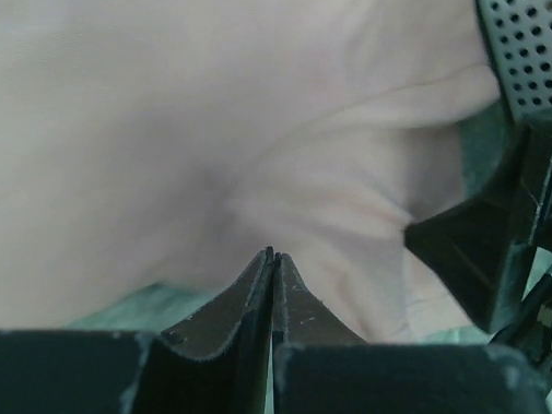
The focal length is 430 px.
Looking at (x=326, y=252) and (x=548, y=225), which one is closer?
(x=548, y=225)

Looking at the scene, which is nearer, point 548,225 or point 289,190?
point 548,225

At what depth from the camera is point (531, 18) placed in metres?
0.250

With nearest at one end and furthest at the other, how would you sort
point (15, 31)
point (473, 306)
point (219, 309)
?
point (219, 309)
point (15, 31)
point (473, 306)

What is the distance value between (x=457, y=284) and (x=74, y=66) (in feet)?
0.653

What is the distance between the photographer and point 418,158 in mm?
264

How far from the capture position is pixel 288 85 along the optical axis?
0.700 ft

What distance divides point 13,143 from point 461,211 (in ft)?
0.633

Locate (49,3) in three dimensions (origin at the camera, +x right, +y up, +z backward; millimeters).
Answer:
(-84, 76, -161)

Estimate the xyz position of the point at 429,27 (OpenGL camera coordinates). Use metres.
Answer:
(0.095, 0.111, -0.261)

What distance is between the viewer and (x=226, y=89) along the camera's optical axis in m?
0.197

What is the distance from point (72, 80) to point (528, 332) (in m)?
0.345

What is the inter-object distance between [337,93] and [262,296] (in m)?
0.155

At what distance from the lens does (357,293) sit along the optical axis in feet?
0.811

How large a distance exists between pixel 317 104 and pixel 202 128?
0.065m

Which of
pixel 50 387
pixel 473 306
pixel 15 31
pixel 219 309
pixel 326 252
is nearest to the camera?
pixel 50 387

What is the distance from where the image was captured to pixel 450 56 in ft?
0.894

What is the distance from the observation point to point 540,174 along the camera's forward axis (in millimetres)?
152

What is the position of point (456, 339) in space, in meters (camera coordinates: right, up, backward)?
(0.127, -0.093, -0.296)

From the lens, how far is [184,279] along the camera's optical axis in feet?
0.637

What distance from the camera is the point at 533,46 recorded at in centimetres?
25.7

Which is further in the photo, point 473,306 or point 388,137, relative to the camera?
point 388,137

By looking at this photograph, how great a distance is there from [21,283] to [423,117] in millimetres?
230
